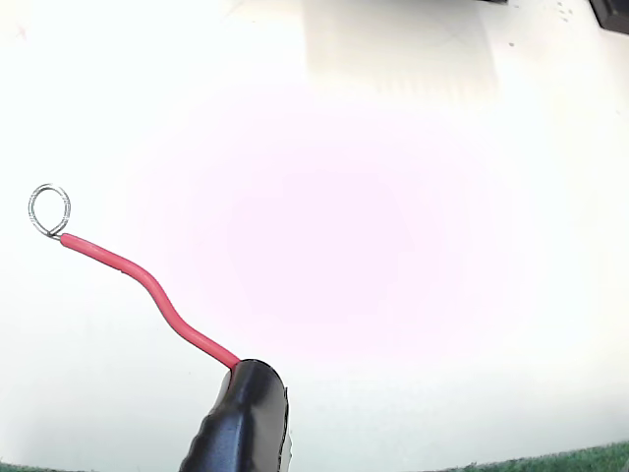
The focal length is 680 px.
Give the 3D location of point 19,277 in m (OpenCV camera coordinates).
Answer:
(-0.118, 0.015, 0.230)

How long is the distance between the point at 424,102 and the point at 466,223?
59 mm

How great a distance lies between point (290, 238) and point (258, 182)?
0.087 ft

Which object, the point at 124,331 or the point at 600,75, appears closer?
the point at 124,331

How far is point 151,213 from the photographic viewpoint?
24.2cm

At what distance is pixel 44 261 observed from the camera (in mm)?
235

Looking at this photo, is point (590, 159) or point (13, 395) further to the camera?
point (590, 159)

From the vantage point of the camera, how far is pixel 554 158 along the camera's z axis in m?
0.281

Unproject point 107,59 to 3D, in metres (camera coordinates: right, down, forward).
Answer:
(-0.098, -0.078, 0.270)

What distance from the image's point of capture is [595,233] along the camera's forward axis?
267 mm

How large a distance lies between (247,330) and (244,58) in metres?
0.124

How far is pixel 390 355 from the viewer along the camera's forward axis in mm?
230

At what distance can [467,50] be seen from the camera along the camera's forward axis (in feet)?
0.982

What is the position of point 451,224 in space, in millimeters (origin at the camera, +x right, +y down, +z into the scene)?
(46, -5, 260)

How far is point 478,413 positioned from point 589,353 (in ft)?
0.172

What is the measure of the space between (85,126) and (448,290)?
0.157 m

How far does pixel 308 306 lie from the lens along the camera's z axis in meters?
0.238

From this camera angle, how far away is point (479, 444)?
8.61 inches

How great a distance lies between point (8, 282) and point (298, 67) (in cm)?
15.2

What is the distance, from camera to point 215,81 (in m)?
0.277
